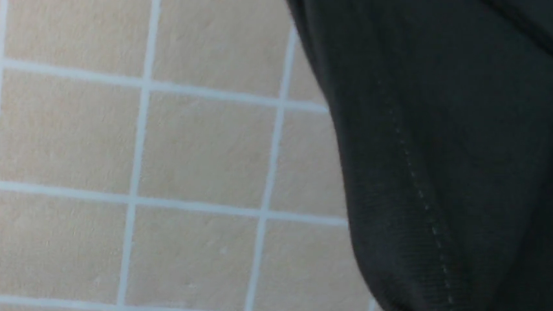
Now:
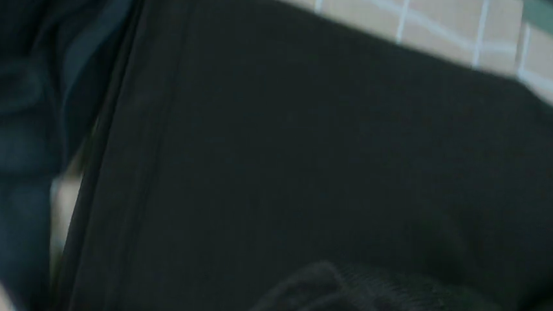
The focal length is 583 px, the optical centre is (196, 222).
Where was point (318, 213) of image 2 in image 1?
out of view
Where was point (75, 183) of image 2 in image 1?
out of view
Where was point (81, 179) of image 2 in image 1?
out of view
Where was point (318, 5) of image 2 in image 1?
out of view
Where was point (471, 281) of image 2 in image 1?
out of view
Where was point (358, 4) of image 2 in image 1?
out of view
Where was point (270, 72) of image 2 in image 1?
out of view
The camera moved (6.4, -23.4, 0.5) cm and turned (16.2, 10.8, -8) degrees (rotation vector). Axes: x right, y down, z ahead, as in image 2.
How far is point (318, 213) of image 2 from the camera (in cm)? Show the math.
Same point in image 1: out of view, so can't triangulate
Depth ≈ 27.1 cm
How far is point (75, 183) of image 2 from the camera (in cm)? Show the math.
Same point in image 1: out of view, so can't triangulate
Depth ≈ 23.5 cm
